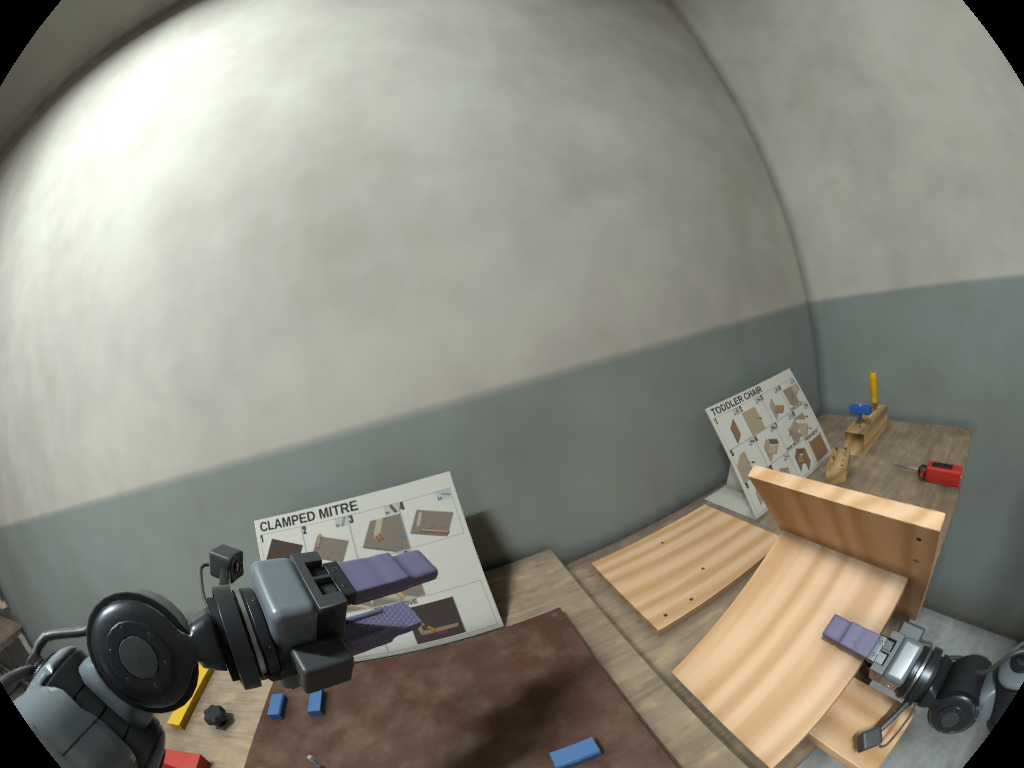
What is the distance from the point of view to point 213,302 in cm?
55.9

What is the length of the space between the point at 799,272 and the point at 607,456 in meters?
1.064

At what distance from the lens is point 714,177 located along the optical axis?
0.873 m

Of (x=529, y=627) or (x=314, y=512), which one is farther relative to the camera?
(x=314, y=512)

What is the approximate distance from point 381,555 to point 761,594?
49.5cm

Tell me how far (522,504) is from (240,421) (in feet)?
2.066

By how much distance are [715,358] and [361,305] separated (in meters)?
0.885

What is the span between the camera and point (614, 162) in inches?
30.67

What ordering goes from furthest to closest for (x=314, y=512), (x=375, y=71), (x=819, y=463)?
(x=819, y=463) > (x=375, y=71) > (x=314, y=512)

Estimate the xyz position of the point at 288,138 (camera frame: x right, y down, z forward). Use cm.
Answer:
(-52.1, -57.3, 57.8)

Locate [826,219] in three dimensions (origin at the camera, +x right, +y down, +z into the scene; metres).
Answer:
(1.108, -0.580, 0.813)

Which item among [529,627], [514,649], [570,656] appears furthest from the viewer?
[529,627]

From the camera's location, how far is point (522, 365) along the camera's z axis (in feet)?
2.400

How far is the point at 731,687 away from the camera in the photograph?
0.277m

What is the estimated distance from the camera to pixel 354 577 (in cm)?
19.5

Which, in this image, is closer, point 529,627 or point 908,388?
point 529,627

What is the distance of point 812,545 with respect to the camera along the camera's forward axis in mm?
339

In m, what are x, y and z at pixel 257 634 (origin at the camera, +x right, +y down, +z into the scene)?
(-0.143, 0.141, 0.129)

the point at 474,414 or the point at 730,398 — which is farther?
the point at 730,398

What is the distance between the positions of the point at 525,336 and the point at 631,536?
55.0 cm

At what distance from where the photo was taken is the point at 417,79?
25.39 inches

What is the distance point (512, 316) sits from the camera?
0.723m

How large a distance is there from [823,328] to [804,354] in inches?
5.69
